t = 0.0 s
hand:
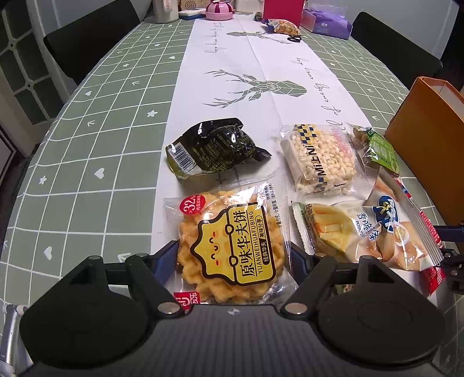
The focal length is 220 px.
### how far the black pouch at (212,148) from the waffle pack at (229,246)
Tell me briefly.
I'd say 105 mm.

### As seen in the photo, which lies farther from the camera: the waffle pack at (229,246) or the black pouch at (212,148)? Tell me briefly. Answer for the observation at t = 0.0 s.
It's the black pouch.

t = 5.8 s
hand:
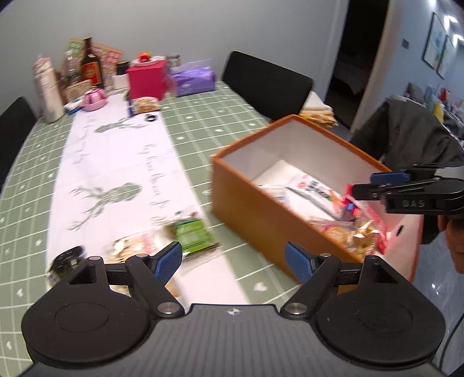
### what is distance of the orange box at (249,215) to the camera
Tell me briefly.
The camera is 280 mm from the orange box at (249,215).

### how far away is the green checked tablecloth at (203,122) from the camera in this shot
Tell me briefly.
Approximately 561 mm.

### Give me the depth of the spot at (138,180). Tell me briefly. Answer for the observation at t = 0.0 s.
It's about 208 mm away.

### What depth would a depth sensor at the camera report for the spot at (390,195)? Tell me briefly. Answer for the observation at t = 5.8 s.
Looks like 155 mm.

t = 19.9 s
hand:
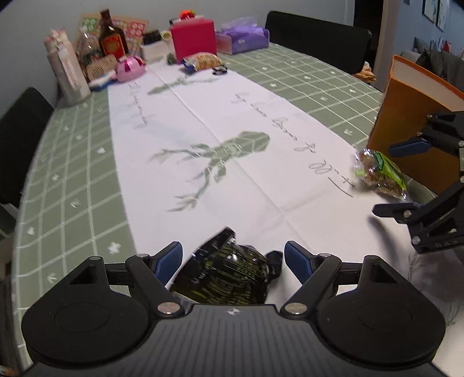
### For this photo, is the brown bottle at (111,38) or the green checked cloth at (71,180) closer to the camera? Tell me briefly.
The nearer one is the green checked cloth.

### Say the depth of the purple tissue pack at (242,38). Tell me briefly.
Somewhere near 520 mm.

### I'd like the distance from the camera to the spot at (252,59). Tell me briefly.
Estimated at 513 mm.

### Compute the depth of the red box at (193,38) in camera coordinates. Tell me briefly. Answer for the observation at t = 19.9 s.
It's about 473 mm away.

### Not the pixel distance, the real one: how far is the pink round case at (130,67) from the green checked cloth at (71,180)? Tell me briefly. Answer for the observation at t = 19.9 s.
My estimate is 389 mm.

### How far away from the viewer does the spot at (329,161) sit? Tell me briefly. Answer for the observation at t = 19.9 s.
I'd estimate 250 mm.

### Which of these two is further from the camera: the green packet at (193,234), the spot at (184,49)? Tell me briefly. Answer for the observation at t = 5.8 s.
The spot at (184,49) is farther.

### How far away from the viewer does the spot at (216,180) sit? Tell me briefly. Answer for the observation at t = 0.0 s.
About 211 mm from the camera.

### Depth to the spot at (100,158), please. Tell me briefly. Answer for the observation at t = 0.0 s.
Roughly 222 mm.

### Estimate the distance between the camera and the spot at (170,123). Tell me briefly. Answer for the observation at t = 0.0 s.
Roughly 253 mm.

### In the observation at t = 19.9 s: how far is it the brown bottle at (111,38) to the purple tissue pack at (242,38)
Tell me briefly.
Best guess: 460 mm.

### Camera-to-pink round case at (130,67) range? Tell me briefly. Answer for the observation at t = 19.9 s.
It's roughly 474 mm from the lens.

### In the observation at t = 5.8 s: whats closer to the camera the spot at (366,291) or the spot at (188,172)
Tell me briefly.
The nearer one is the spot at (366,291).

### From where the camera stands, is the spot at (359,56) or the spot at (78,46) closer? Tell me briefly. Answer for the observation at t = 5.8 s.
The closer one is the spot at (78,46).

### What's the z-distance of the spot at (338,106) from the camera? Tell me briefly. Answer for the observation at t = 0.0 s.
The camera is 291 mm from the spot at (338,106).

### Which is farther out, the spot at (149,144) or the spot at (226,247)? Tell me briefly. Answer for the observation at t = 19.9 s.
The spot at (149,144) is further.

